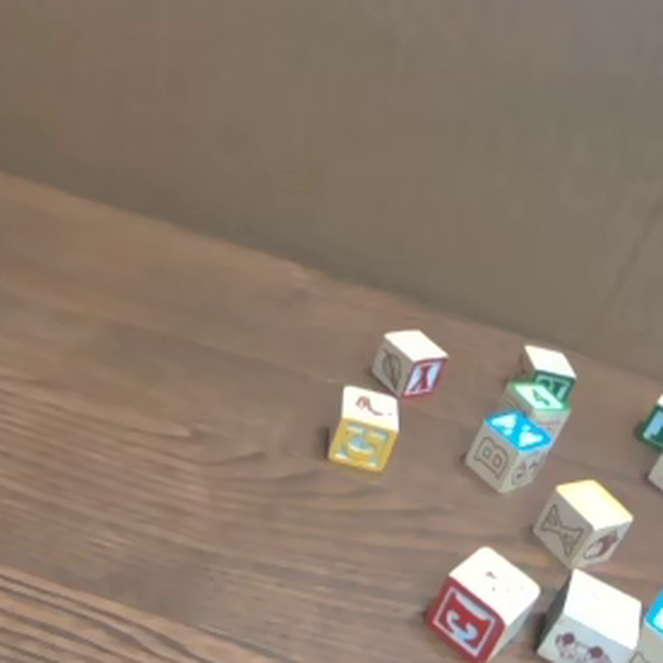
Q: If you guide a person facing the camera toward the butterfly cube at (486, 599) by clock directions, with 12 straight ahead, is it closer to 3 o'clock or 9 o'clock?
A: 9 o'clock
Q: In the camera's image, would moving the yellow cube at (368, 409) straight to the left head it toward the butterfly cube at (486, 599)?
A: No
